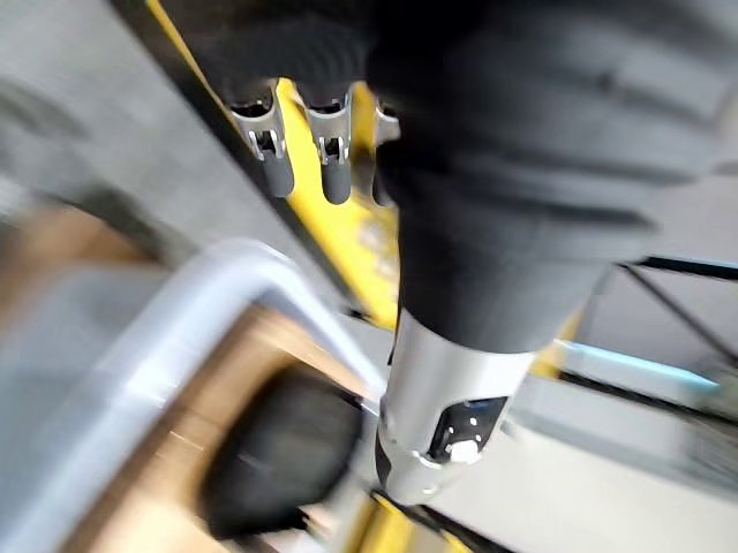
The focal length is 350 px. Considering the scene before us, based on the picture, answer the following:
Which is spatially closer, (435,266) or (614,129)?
(614,129)

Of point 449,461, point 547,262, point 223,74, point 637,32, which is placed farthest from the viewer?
point 449,461

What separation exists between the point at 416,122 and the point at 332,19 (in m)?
0.028

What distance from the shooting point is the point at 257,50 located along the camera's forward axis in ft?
0.273

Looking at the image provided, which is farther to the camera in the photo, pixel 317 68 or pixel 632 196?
pixel 317 68

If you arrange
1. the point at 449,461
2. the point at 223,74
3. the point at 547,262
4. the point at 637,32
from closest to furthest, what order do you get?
the point at 637,32 → the point at 547,262 → the point at 223,74 → the point at 449,461

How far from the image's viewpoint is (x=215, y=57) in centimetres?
9.0

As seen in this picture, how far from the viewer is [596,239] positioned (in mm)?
65

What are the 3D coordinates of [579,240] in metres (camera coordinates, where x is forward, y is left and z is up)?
(0.065, -0.037, 0.009)

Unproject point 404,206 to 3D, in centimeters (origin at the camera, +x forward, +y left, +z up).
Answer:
(7.6, -0.6, 1.7)

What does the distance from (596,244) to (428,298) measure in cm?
3.5

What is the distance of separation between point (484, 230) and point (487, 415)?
0.071 meters

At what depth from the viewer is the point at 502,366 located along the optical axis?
0.288 ft

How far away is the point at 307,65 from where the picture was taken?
0.272ft

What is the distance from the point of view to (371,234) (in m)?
0.764

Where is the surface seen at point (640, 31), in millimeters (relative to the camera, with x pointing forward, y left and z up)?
(47, -35, 34)

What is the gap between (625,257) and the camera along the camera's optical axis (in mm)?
68

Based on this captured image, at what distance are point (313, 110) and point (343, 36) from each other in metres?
0.058

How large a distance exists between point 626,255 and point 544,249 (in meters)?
0.017

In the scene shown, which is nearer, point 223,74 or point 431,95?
point 431,95

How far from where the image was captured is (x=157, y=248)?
599mm

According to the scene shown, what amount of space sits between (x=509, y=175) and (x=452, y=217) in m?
0.013

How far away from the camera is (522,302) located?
0.074m
